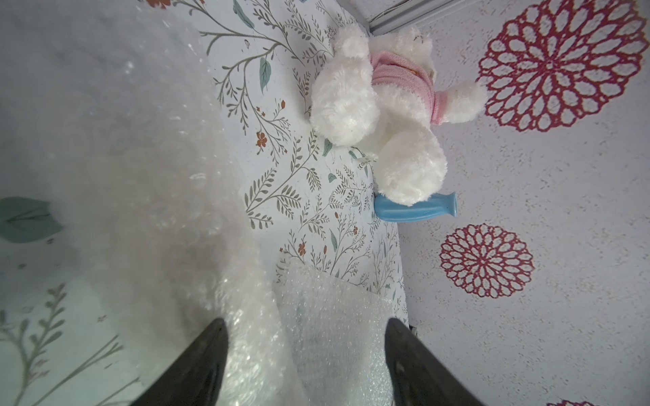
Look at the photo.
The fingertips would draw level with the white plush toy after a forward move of 293 mm.
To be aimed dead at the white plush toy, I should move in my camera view up.
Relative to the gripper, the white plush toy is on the right.
